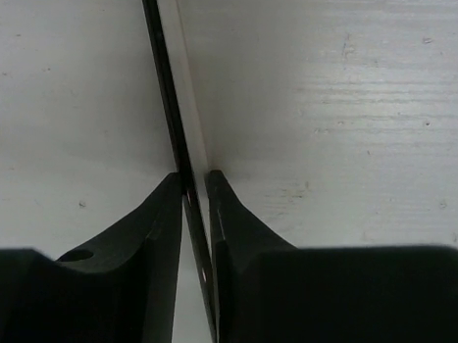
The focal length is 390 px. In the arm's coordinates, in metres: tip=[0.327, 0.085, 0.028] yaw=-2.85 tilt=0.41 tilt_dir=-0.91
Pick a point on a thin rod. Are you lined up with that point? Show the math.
Thin rod: at (160, 58)
Where the gripper would land: (197, 176)
Error right in the picture ≈ -0.011 m
Error up in the picture ≈ 0.048 m
Picture right, in the arm's axes = (cos(yaw), sin(yaw)) = (cos(-2.85), sin(-2.85)) = (-0.958, -0.287)
Picture up, in the arm's axes = (-sin(yaw), cos(yaw)) = (0.287, -0.958)
Move = error right · picture right + error up · picture up = -0.011 · (-0.958, -0.287) + 0.048 · (0.287, -0.958) = (0.024, -0.043) m
Goal = tip + move = (0.327, 0.085) + (0.024, -0.043) = (0.351, 0.042) m
Distance to move = √(0.024² + (-0.043)²) = 0.049 m
Lined up (within 0.02 m)? 0.049 ≥ 0.02, so no
